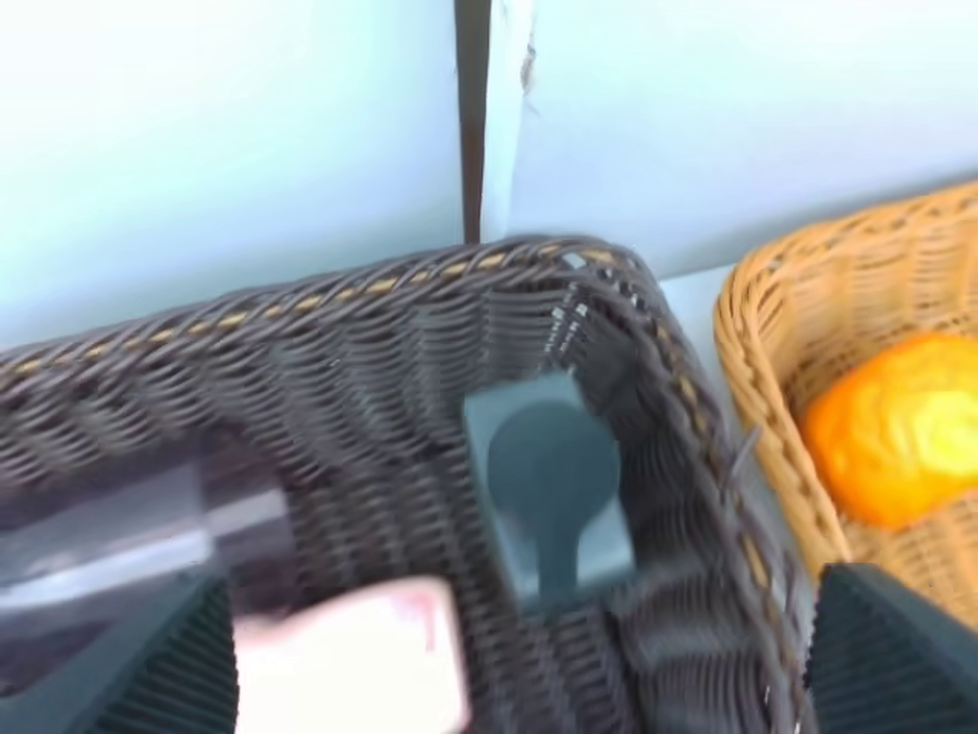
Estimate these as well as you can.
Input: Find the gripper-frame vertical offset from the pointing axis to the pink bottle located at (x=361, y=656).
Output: 12.1cm down
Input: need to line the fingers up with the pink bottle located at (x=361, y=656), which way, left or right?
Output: left
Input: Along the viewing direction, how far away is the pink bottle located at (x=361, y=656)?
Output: 29.3cm
